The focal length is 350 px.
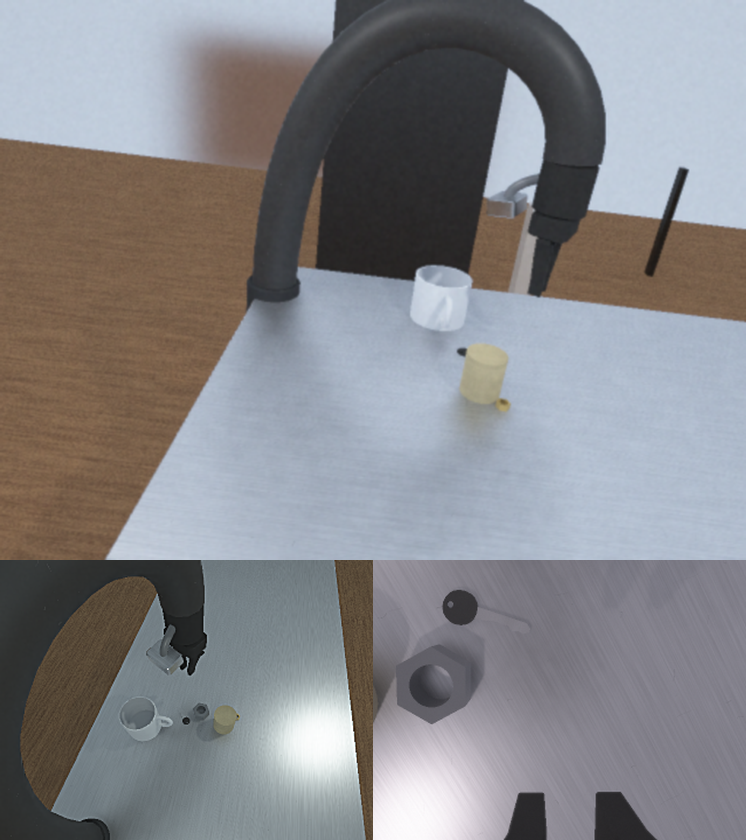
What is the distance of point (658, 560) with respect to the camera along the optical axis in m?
0.20

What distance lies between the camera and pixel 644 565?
0.20 metres

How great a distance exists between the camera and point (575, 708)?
0.22 meters

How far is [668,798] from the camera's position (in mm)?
240

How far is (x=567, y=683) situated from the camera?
0.22 m

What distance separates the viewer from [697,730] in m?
0.23

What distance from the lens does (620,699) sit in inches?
8.74

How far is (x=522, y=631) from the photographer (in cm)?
20.4

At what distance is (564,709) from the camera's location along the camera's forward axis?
0.722 feet

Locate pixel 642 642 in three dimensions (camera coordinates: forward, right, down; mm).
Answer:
(215, 51, -36)
